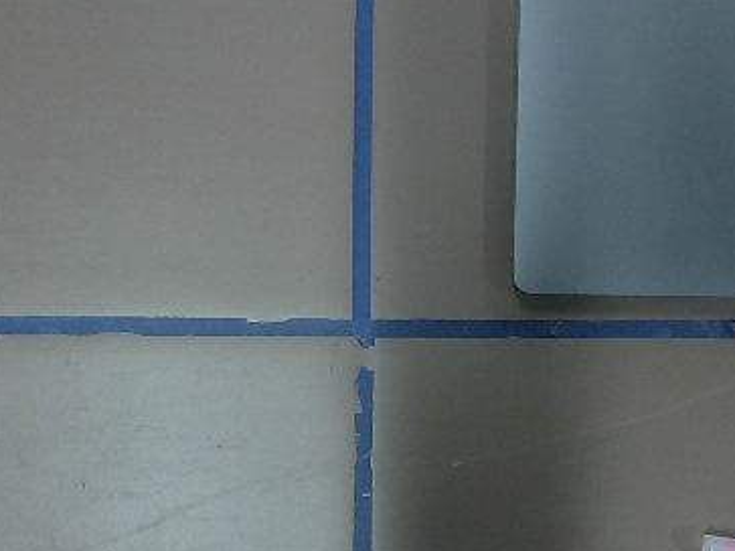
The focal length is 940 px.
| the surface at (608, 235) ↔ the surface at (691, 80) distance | 94 mm |
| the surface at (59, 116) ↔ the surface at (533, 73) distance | 254 mm |
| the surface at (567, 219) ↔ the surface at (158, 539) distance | 281 mm |
